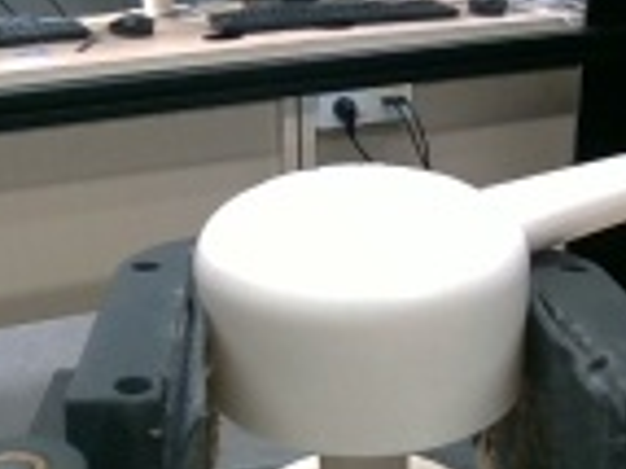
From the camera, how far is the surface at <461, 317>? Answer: Approx. 8.5 cm
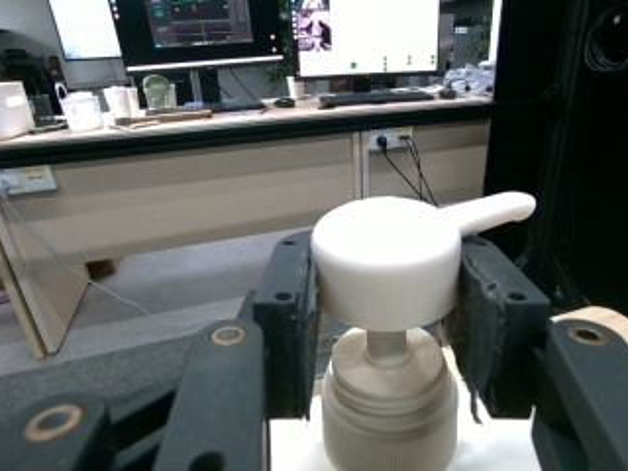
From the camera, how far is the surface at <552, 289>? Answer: Approx. 126.2 cm
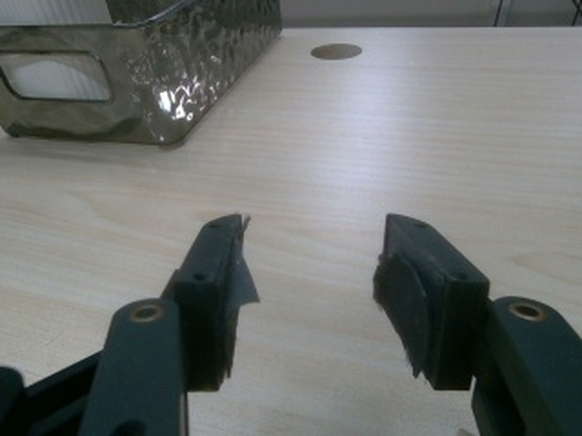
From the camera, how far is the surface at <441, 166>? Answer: Approx. 22.2 cm
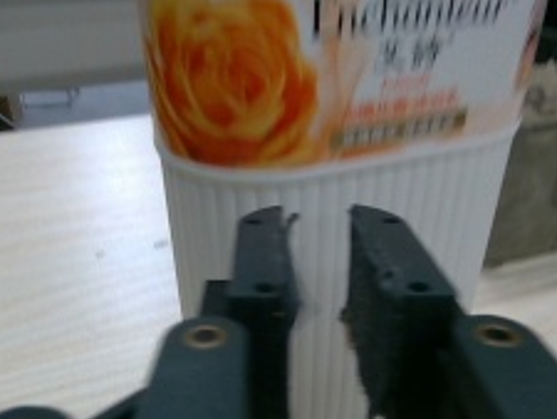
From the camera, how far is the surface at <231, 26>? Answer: Approx. 10.6 cm
